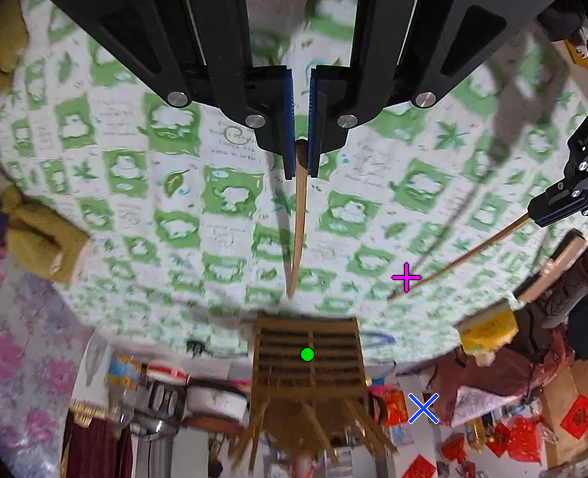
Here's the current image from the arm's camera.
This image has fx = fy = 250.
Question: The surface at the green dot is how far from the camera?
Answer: 29.3 cm

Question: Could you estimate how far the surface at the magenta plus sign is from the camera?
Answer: 26.3 cm

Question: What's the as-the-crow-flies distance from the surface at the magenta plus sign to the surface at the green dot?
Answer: 15.5 cm

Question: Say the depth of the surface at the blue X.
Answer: 193.1 cm

